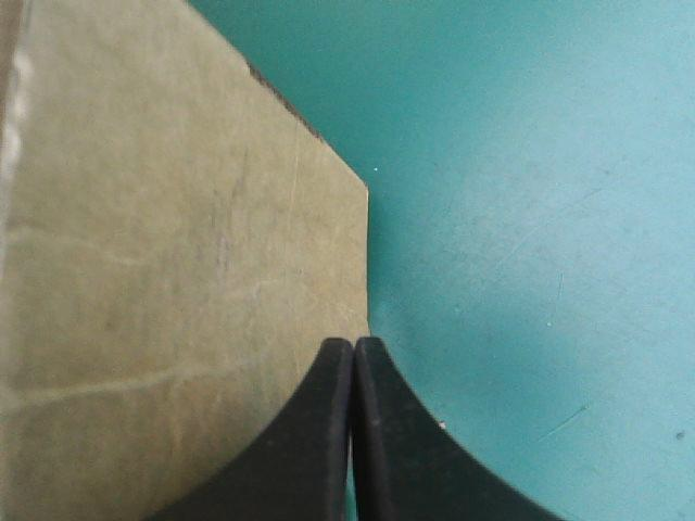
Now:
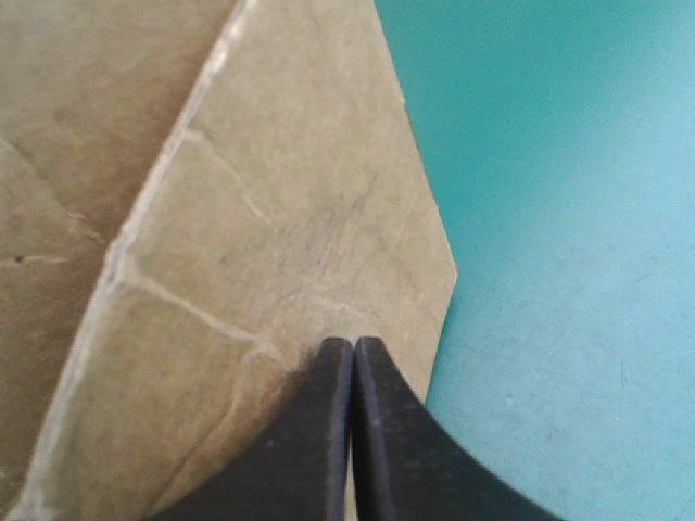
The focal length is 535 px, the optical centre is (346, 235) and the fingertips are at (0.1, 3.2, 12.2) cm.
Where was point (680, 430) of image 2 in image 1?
[603, 333]
